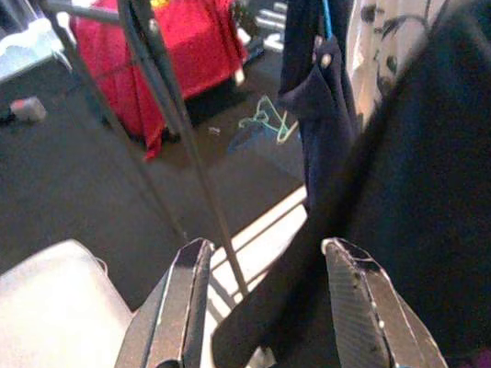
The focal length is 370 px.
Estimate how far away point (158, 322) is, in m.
0.075
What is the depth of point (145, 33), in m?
0.398
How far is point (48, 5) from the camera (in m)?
0.591
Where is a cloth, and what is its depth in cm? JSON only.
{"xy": [314, 89], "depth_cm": 49.7}
